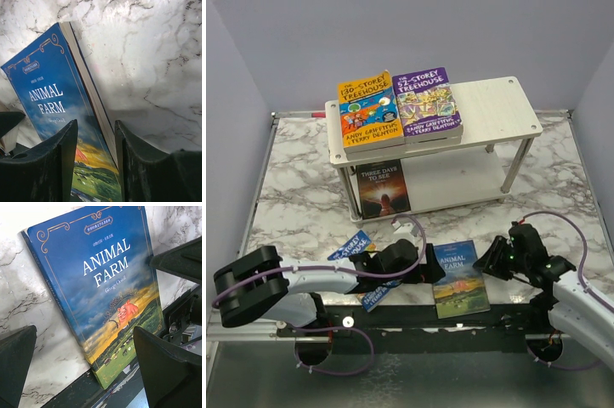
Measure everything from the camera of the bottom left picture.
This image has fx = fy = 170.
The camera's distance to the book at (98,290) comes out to 18 cm.
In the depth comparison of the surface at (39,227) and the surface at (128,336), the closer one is the surface at (39,227).
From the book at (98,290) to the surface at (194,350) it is 41 cm.
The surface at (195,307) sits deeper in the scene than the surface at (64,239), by 20 cm.
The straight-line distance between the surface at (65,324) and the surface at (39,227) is 9 cm.
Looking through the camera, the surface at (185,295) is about 36 cm away.
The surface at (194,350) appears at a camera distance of 46 cm.
